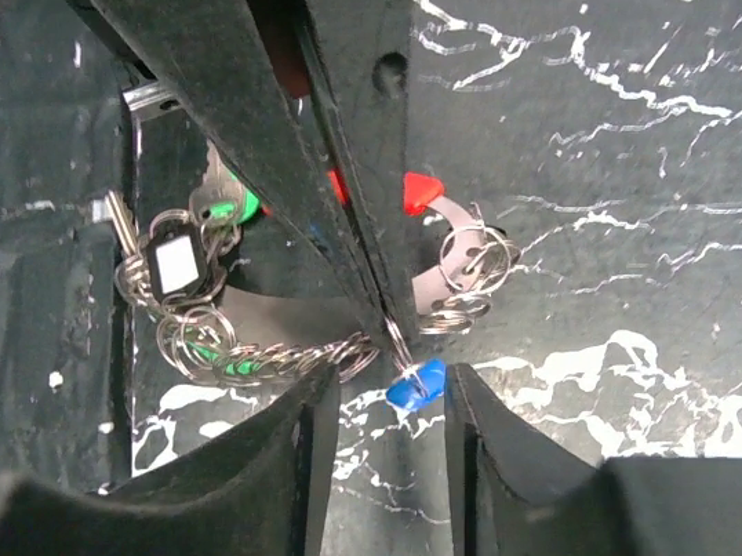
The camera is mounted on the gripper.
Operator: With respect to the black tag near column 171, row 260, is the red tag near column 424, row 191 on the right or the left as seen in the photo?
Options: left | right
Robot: right
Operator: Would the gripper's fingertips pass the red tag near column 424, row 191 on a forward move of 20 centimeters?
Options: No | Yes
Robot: Yes
